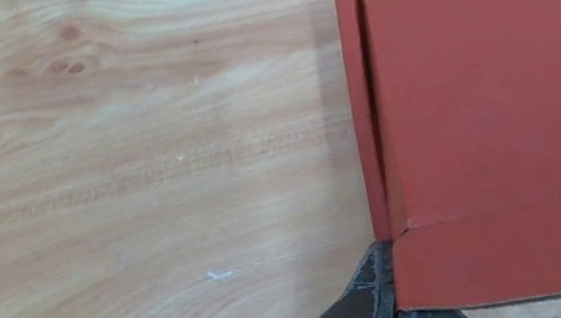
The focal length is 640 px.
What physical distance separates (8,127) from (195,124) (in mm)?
54

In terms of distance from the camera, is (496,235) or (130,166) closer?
(496,235)

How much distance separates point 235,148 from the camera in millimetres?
192

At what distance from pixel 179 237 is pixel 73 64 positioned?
6.1 cm

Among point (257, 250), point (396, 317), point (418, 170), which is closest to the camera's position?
point (396, 317)

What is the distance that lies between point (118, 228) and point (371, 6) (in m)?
0.094

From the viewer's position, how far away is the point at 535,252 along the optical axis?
4.13 inches

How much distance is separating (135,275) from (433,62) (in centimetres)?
10.2

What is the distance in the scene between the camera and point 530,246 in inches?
4.17

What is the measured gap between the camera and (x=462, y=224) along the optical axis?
114 mm

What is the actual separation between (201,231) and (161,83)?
0.150 ft

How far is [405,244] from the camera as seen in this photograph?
11.5 centimetres

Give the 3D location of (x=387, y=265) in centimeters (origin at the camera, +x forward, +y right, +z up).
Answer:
(12.3, 2.1, -2.1)

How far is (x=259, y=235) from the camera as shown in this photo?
7.30 inches

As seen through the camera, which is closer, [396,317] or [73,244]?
[396,317]

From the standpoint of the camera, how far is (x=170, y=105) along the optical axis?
0.197m

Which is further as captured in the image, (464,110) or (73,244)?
(73,244)

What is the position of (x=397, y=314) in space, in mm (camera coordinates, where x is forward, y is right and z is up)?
(100, 19, -25)

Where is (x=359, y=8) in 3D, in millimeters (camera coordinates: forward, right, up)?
(186, 23, 44)

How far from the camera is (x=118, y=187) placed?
0.635 ft

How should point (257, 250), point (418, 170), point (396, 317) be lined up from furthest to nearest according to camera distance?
point (257, 250)
point (418, 170)
point (396, 317)

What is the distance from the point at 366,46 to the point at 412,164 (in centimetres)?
6.4

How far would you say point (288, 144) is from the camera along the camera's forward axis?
190 millimetres
